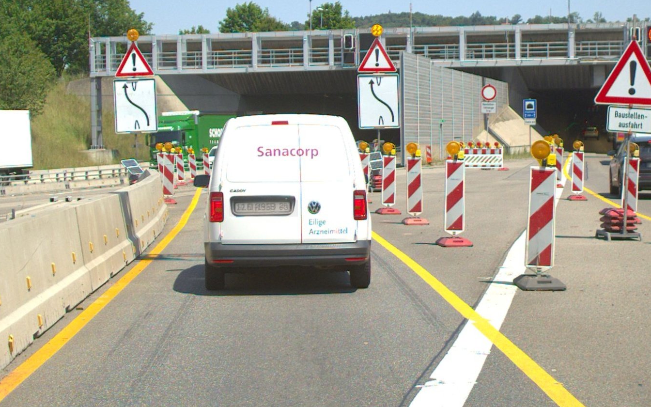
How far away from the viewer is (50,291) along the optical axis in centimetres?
1365

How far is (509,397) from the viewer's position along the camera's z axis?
9986 mm

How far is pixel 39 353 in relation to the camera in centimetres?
1236

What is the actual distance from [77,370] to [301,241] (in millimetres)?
5233

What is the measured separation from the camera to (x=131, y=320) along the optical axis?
572 inches

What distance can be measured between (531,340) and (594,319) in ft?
5.50

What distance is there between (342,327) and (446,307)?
1788 mm

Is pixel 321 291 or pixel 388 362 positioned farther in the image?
pixel 321 291

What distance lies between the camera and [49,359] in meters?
12.0

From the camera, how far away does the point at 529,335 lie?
13.2 metres

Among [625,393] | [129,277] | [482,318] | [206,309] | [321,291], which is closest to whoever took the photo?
[625,393]

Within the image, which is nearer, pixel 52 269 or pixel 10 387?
pixel 10 387

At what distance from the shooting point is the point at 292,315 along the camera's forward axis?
1482 centimetres

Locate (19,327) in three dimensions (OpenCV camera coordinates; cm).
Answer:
(-216, 87, 1177)

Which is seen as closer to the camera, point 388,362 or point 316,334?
point 388,362

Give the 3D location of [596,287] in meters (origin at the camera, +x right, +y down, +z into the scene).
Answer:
(2.87, 0.88, 17.52)

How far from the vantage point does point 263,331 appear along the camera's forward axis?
13598mm

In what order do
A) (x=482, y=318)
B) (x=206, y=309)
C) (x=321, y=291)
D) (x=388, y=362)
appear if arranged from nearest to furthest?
(x=388, y=362) < (x=482, y=318) < (x=206, y=309) < (x=321, y=291)

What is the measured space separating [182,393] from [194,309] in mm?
5201

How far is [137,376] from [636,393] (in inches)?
130

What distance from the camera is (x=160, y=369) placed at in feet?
37.4

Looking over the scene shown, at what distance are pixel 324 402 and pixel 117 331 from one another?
13.7ft

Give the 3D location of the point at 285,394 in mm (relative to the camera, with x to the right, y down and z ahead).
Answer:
(-248, 1160, 10202)
